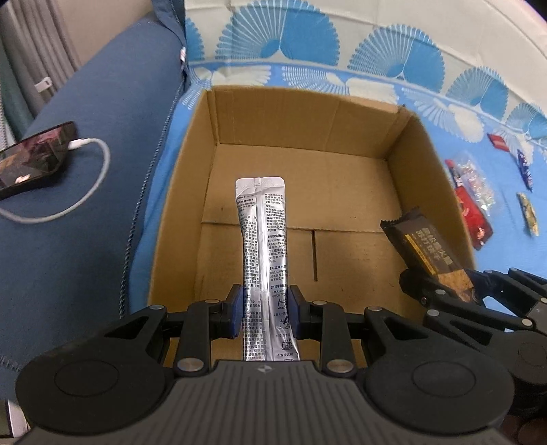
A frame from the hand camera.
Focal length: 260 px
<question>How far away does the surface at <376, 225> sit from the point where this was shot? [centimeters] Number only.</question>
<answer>31.1</answer>
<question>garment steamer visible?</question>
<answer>nope</answer>
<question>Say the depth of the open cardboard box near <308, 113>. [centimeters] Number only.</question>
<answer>30.5</answer>
